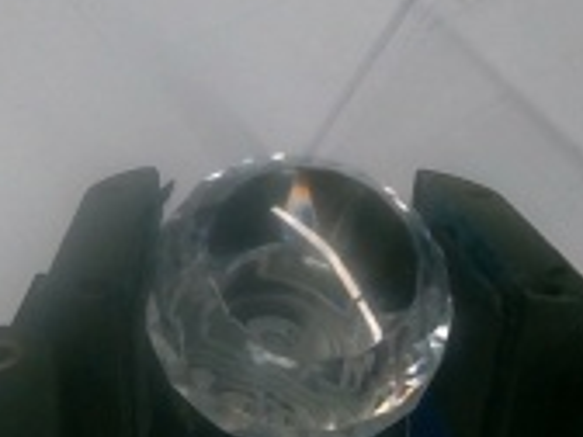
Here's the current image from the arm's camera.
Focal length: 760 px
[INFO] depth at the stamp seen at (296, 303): 8.8 centimetres.
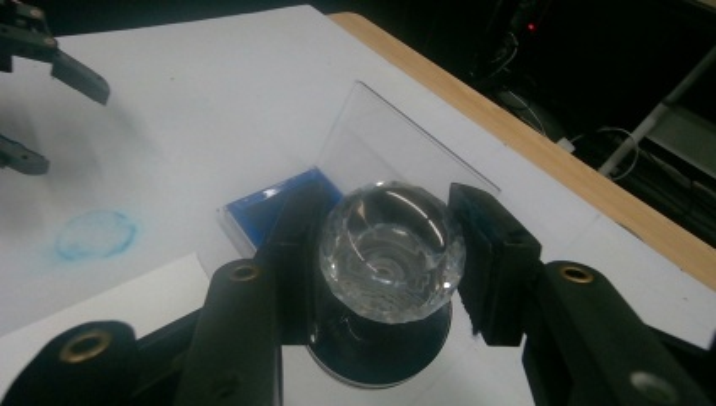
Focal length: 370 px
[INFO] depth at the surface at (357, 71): 47.5 centimetres.
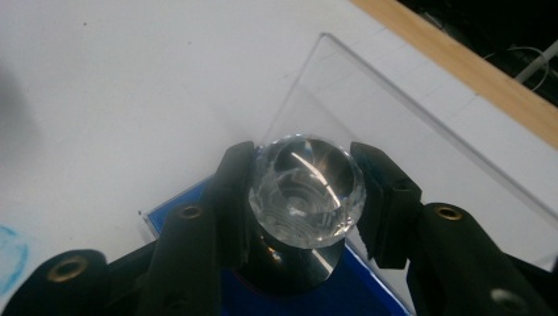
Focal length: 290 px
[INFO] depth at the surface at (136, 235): 16.9 centimetres.
